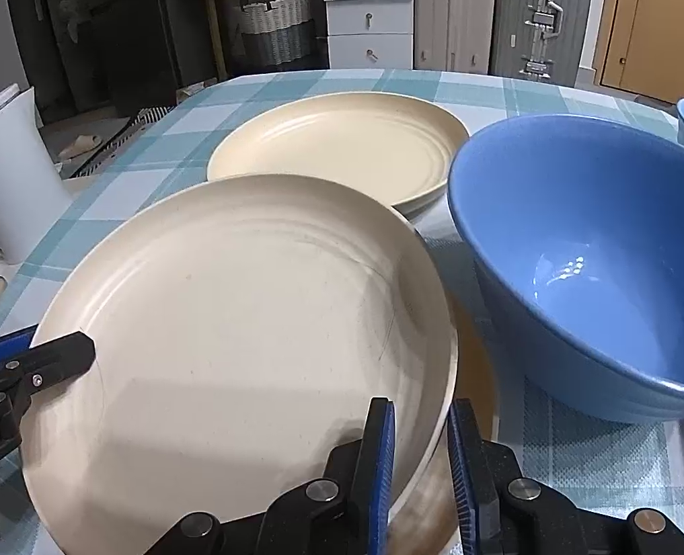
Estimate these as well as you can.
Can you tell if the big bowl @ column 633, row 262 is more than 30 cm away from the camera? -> Nope.
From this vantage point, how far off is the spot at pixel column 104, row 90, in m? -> 2.182 m.
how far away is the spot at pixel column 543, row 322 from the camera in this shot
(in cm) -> 10.3 cm.
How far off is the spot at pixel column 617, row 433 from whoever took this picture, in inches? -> 6.1 in.
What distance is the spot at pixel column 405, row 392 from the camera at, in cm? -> 14.8 cm.
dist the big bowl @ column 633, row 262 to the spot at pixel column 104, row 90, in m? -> 2.931 m.
